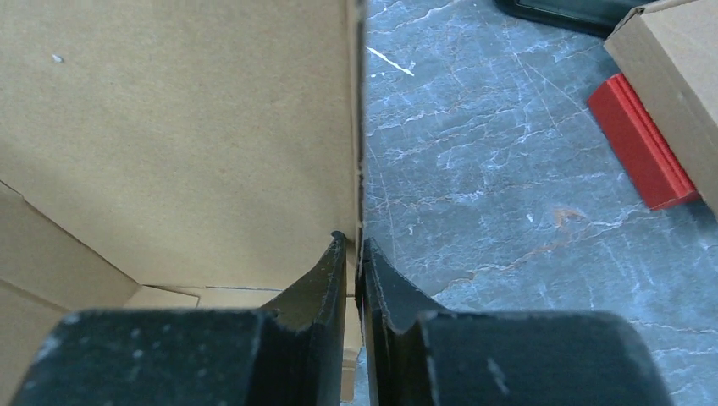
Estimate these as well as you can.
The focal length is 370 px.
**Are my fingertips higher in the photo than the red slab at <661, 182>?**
no

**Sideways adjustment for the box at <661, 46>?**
16.4 centimeters to the right

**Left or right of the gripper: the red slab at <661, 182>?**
right

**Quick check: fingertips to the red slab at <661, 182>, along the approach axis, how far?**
5.7 centimeters

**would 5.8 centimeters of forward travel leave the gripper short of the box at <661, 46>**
yes

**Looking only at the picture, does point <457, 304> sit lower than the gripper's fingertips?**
yes

